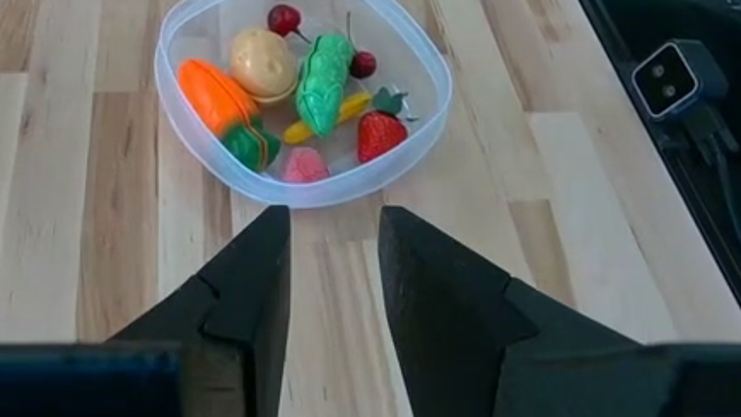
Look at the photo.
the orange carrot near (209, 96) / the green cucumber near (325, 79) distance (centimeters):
7.3
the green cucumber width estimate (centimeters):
3.0
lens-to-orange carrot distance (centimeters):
33.5
